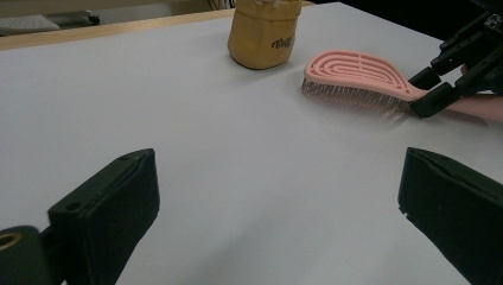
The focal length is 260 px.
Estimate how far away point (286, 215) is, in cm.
17.2
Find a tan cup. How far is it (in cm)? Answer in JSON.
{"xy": [265, 20], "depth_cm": 27.9}
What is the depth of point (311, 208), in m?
0.179
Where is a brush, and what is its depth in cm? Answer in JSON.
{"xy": [351, 77], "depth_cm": 26.9}
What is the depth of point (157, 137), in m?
0.212
